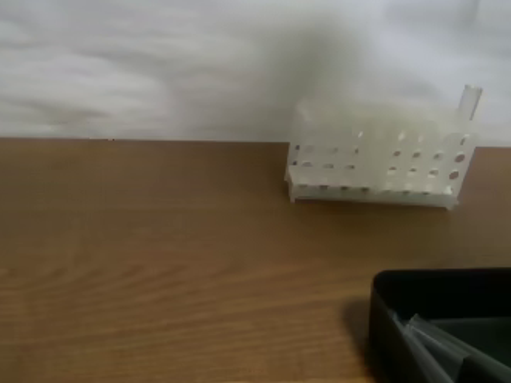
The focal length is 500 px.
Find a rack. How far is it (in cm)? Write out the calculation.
Pixel: (380, 155)
Opposite edges: (292, 138), (474, 147)
Size in pixels = √((474 − 292)² + (147 − 138)²) = 182 px
Actual size ≈ 18.1 cm
Depth = focal length × actual size ÷ size in pixels = 500 × 18.1 ÷ 182 = 49.7 cm
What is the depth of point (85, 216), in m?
0.474
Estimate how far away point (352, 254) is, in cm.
45.3
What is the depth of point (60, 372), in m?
0.318
